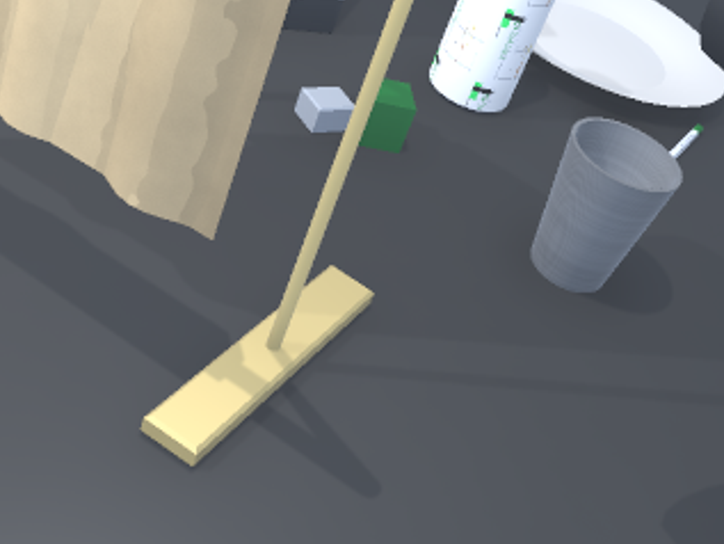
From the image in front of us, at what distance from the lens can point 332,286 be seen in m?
0.64

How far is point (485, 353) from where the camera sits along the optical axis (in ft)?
2.16

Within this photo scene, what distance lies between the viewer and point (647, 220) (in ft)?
2.27

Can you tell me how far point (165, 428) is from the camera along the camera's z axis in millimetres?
536

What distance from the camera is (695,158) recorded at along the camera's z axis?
92.4cm

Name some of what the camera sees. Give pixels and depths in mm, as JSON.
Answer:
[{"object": "block", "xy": [389, 117], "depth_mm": 767}, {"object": "can", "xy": [496, 24], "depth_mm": 812}, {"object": "plate", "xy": [626, 42], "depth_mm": 1051}]

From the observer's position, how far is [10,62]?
57.9 centimetres

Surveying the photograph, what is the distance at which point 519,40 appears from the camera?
821mm
